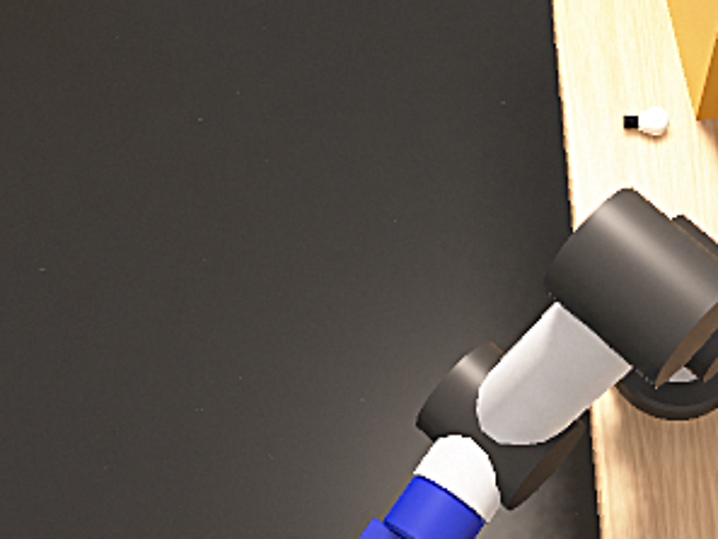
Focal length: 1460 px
> From this vantage point, how far off is the spot at (259, 196)?
a. 0.31 m b. 1.22 m c. 2.41 m d. 0.62 m
c
> In terms of depth, which comes first from the camera: the spot at (66, 339) or the spot at (680, 310)?
a. the spot at (680, 310) b. the spot at (66, 339)
a
> Say which is more distant from the camera: the spot at (714, 109) or the spot at (10, 472).
a. the spot at (714, 109) b. the spot at (10, 472)
b
> Tell me the distance from the viewpoint to the spot at (417, 361).
a. 2.27 m b. 1.55 m
a
> What's the depth of the spot at (545, 100) in this frame?
a. 5.28 m b. 11.47 m c. 2.43 m d. 1.12 m
c
